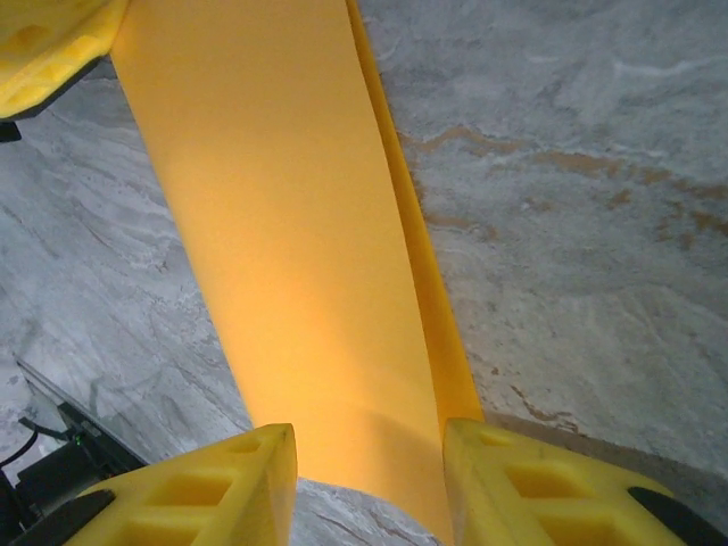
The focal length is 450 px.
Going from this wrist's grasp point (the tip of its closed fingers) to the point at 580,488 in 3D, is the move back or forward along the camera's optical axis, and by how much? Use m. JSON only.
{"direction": "back", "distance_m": 0.027}

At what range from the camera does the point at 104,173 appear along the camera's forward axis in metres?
0.18

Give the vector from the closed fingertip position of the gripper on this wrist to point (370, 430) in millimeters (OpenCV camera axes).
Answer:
(0, 9, 32)

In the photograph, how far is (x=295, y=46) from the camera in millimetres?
92

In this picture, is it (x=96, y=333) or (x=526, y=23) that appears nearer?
(x=526, y=23)

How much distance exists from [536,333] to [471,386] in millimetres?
22

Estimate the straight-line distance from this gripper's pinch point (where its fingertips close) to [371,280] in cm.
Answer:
3.5

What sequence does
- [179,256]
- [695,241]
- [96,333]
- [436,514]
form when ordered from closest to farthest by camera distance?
[695,241], [436,514], [179,256], [96,333]

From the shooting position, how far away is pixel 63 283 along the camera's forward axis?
295mm

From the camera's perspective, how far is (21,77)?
0.12m

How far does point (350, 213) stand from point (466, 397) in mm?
49

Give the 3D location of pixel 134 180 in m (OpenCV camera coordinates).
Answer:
(-0.087, -0.035, 0.167)

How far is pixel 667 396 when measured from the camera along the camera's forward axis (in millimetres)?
74

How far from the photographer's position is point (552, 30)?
0.06 meters

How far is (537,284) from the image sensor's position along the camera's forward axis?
81 mm

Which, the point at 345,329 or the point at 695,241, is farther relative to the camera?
the point at 345,329

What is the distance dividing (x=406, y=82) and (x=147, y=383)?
0.25 metres

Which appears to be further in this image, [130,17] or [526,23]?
[130,17]

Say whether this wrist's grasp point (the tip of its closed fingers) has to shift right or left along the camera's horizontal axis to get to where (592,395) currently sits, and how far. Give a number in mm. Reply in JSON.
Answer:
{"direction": "right", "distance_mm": 41}

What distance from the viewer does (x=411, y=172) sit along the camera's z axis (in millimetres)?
88

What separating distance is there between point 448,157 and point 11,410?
797 mm

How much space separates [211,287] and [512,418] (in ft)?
0.35

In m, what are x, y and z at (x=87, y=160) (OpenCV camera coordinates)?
(-0.119, -0.048, 0.188)

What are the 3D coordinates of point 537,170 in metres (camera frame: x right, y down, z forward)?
(0.028, -0.017, 0.073)

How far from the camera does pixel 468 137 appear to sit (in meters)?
0.08

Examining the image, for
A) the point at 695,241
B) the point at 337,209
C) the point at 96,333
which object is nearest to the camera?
the point at 695,241

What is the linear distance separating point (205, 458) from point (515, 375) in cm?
6.1
